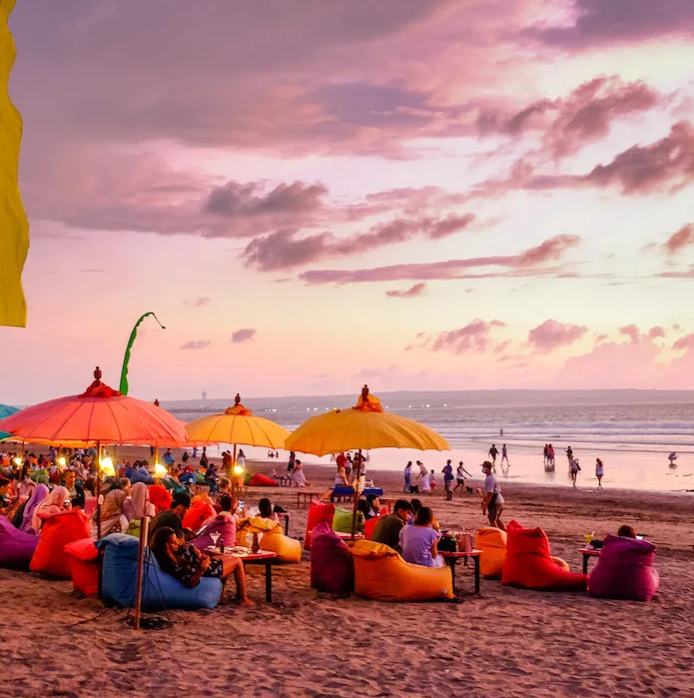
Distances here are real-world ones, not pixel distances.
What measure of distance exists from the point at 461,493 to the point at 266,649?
23027 mm

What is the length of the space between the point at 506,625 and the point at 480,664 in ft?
5.30

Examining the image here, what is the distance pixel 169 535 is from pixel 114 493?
336 cm

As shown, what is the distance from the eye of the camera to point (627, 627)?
8.55 metres

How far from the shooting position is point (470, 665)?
695 cm

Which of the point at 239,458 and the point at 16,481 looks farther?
the point at 239,458

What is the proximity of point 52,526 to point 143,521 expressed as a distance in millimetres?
3477

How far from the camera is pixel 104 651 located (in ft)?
22.2

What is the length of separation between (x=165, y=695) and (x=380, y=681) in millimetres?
1752

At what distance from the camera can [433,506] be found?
24436mm

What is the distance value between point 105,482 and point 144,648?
33.3 feet

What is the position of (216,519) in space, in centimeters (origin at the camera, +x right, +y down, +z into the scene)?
(-181, 236, 1077)

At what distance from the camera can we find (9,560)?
10741mm

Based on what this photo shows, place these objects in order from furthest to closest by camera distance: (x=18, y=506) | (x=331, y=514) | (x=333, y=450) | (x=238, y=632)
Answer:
(x=331, y=514)
(x=18, y=506)
(x=333, y=450)
(x=238, y=632)

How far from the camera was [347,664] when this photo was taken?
22.4 ft

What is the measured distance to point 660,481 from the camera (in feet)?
112

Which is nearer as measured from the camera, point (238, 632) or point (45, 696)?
point (45, 696)

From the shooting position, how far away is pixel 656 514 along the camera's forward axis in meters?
22.6

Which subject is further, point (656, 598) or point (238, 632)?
point (656, 598)

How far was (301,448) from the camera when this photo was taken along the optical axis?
1074 centimetres

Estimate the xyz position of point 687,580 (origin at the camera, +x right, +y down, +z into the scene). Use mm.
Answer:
(4964, 3381, 11447)

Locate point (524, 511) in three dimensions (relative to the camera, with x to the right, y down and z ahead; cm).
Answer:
(524, 481, 2310)

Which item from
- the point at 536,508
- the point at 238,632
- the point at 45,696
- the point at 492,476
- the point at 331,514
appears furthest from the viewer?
the point at 536,508
